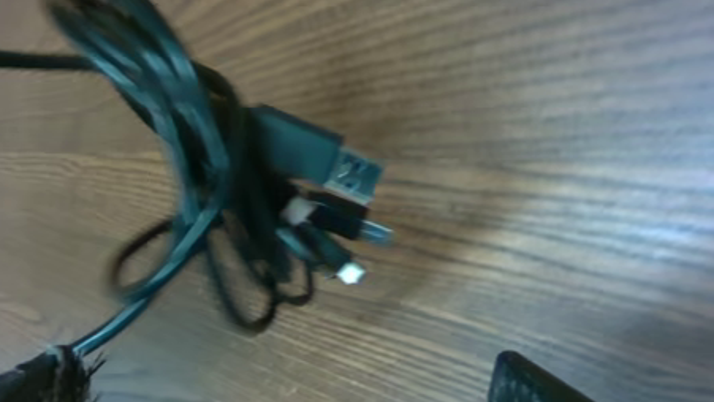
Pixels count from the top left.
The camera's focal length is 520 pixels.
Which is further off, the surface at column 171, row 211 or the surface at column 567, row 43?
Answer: The surface at column 171, row 211.
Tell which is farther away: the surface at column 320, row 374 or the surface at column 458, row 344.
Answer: The surface at column 320, row 374 is further.
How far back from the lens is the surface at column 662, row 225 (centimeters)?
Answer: 20.1 cm.
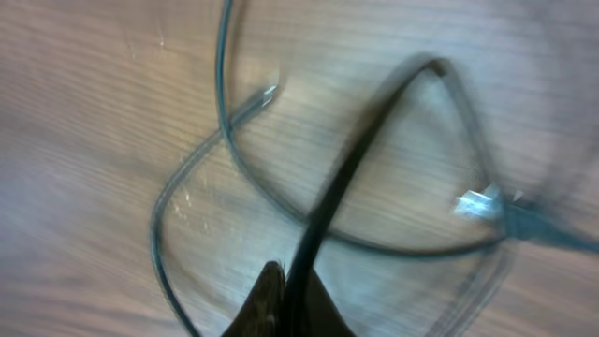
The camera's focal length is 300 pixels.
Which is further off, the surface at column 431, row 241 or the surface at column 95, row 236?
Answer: The surface at column 95, row 236.
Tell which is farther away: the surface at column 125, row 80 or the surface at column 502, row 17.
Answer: The surface at column 125, row 80 is further.
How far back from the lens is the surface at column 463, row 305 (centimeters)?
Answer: 15.7 cm.
